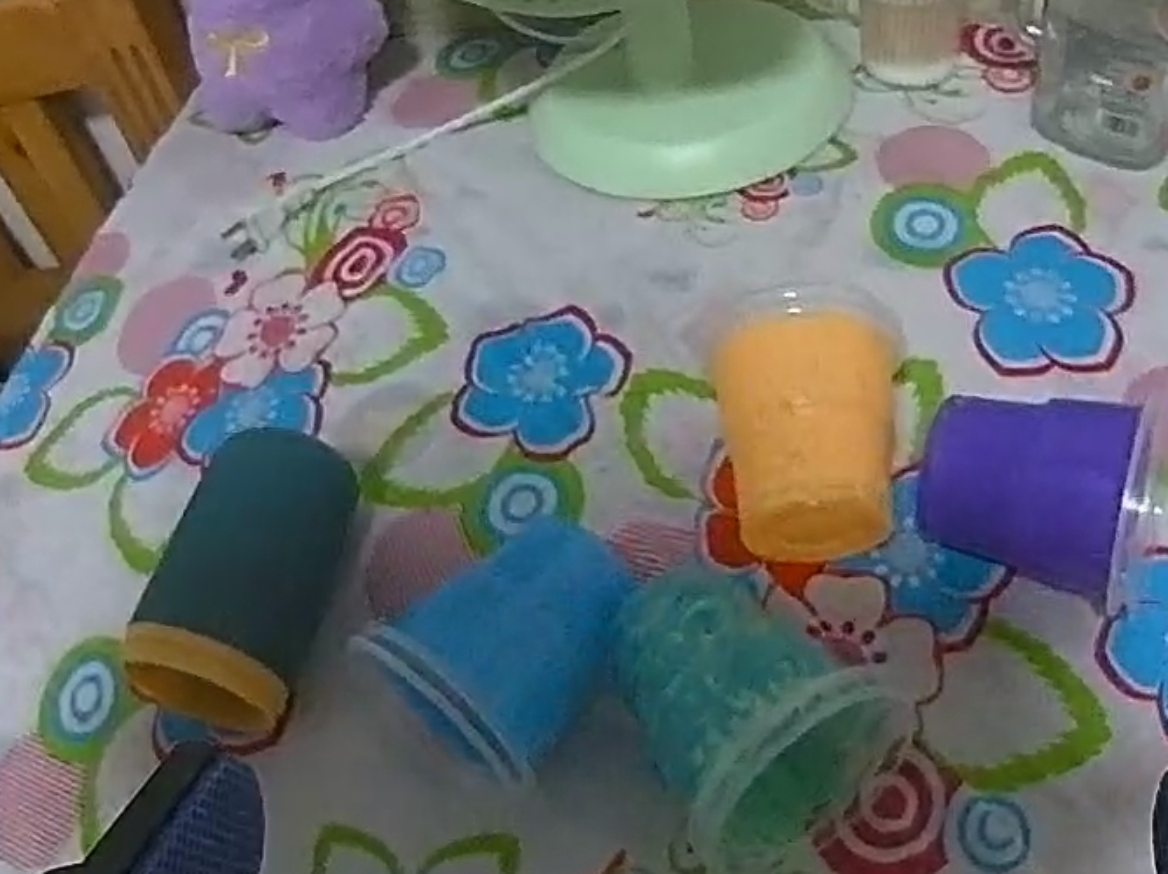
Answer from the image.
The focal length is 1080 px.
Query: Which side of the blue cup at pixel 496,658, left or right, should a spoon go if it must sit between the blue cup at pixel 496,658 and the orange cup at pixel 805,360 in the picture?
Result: Right.
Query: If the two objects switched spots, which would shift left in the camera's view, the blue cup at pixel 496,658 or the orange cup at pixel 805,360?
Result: The orange cup.
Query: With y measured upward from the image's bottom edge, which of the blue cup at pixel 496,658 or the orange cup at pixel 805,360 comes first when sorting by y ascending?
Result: The blue cup.
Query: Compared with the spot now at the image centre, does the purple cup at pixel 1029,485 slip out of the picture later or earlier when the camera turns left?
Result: Earlier.
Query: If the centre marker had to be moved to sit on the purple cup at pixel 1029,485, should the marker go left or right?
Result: Right.
